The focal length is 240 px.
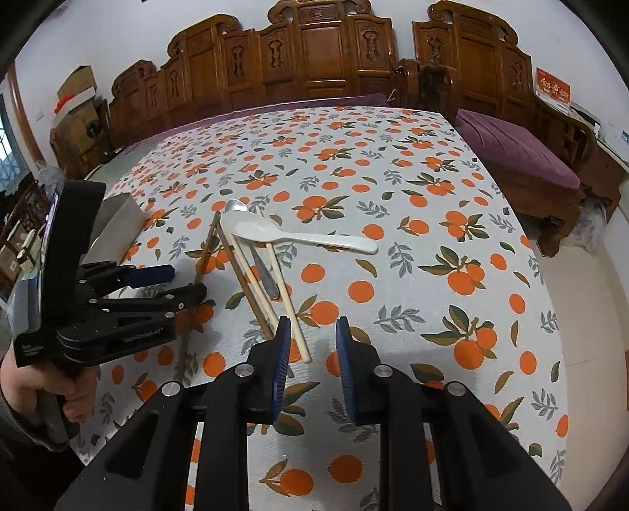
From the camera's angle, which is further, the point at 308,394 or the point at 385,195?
the point at 385,195

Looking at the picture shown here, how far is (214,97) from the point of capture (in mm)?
1072

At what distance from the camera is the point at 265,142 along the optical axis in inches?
16.38

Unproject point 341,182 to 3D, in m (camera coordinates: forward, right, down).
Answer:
(0.295, 0.036, -0.106)

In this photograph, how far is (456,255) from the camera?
20.4 cm

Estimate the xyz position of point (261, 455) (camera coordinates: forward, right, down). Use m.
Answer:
(0.123, -0.035, 0.128)

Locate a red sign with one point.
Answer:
(552,88)

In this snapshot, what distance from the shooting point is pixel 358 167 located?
31.4cm

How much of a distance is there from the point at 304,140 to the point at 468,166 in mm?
287

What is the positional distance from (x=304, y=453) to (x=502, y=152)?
33.67 inches

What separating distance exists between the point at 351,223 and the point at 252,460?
0.229 meters

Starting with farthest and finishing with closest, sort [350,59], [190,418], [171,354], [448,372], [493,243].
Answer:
[350,59]
[493,243]
[171,354]
[448,372]
[190,418]

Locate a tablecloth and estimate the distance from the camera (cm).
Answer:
(413, 250), 21.3 cm

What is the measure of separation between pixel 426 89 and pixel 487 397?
0.888 meters

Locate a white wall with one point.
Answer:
(117, 35)

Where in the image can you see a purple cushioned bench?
(515, 145)

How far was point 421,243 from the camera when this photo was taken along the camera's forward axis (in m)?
0.218

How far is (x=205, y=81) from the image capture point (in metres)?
1.013

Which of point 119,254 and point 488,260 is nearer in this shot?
point 488,260

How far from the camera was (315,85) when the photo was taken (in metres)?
0.966

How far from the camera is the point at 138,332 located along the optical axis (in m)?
0.115
